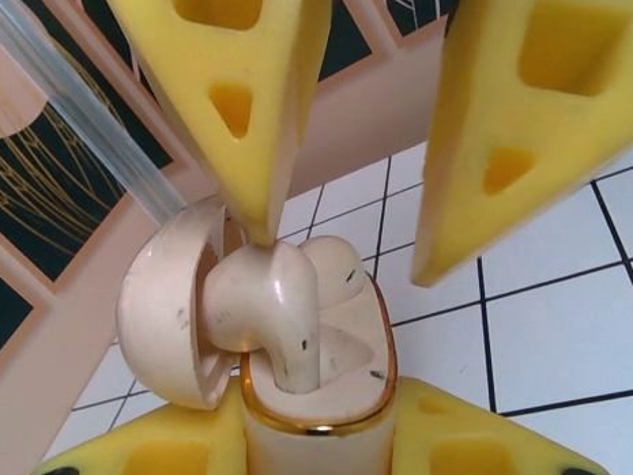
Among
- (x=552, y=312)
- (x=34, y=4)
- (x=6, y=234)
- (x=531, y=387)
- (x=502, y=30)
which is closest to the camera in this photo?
(x=502, y=30)

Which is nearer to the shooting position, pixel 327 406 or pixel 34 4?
pixel 327 406

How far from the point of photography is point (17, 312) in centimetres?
61.9

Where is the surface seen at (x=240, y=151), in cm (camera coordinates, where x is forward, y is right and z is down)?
(6.2, -0.9, -1.0)

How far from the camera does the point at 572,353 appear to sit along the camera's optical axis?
34.0 cm

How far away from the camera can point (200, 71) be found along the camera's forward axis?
6.1 centimetres

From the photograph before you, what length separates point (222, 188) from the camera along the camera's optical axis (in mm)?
65

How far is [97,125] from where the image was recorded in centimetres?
78.5

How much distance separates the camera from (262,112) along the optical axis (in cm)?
6.1

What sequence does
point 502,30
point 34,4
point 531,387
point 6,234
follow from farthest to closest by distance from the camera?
1. point 34,4
2. point 6,234
3. point 531,387
4. point 502,30

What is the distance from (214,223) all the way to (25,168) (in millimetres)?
714

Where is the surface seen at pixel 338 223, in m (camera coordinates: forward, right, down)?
(0.624, 0.025, -0.016)

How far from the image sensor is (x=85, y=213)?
0.75 meters

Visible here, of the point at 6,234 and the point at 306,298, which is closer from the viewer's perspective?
the point at 306,298

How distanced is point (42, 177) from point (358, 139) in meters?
0.43

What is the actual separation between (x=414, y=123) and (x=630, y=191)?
34.1 centimetres

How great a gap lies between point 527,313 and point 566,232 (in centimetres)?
8.2

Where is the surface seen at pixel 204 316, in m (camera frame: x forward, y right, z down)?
(0.072, -0.015, 0.011)

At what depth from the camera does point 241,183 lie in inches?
2.44

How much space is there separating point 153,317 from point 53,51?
2.627ft

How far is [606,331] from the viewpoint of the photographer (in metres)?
0.34

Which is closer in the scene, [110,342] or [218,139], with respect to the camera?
[218,139]

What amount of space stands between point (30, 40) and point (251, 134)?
0.81 m
